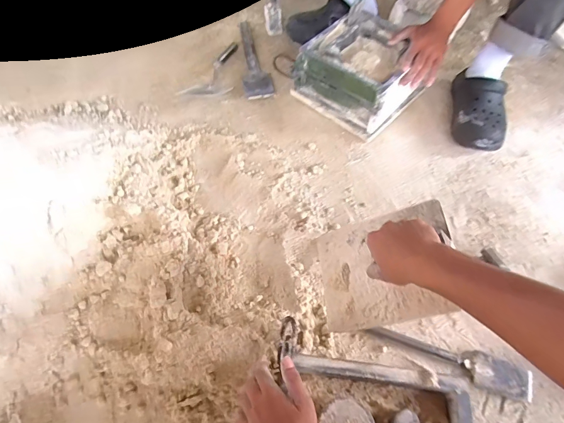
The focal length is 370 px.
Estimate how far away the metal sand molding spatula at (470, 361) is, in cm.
63.1
